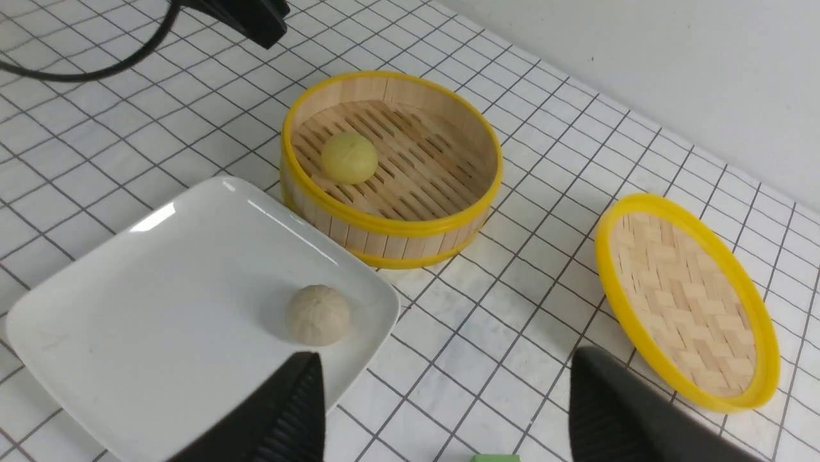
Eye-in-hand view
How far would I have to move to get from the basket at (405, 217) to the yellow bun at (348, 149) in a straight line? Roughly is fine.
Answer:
3 inches
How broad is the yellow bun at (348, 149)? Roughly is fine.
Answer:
2 inches
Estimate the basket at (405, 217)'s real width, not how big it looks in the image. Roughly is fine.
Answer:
9 inches
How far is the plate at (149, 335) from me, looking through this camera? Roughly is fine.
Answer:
18 inches
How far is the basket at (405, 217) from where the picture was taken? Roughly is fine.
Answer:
22 inches
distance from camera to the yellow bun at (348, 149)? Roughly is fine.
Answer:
22 inches
